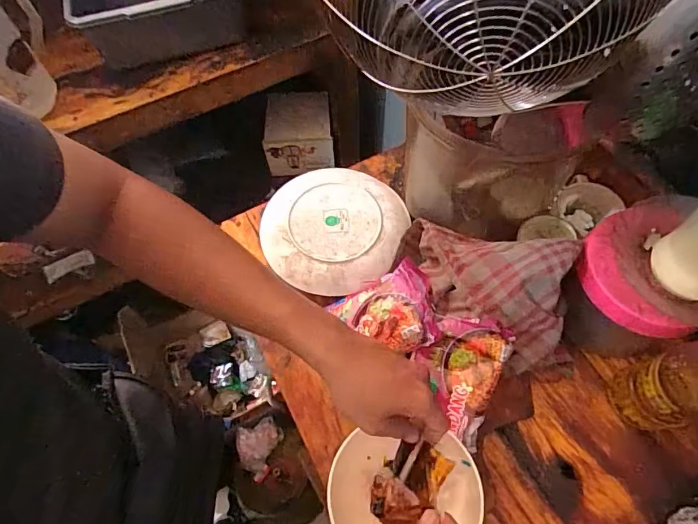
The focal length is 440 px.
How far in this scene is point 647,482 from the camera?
19.22 inches

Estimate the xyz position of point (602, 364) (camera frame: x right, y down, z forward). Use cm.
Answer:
(31.3, 12.6, 54.9)

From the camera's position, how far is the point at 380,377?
0.378 metres

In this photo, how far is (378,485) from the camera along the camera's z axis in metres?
0.487

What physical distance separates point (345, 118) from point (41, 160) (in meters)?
0.810

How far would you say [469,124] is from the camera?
1.754 ft

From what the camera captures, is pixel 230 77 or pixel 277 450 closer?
pixel 230 77

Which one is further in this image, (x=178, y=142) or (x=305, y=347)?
(x=178, y=142)

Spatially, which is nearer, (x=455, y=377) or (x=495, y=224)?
(x=455, y=377)

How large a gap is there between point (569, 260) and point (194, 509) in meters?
0.445

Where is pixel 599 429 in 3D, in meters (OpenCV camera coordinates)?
(0.294, 0.197, 0.520)

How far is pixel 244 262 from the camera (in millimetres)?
400

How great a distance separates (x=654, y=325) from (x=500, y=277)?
0.152 metres

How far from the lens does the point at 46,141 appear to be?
12.49 inches

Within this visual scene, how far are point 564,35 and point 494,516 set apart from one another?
0.464 metres

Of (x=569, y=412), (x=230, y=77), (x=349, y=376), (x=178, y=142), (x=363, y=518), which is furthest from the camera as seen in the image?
(x=178, y=142)

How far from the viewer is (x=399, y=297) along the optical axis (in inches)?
20.61

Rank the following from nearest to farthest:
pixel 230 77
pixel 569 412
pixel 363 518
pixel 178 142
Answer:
pixel 363 518 → pixel 569 412 → pixel 230 77 → pixel 178 142

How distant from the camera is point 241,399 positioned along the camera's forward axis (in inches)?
54.54

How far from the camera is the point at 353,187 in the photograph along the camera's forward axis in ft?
2.021

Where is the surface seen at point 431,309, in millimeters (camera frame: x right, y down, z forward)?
(94, 55, 508)

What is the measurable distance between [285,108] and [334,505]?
98.9 cm

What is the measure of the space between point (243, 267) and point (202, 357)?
1178 millimetres
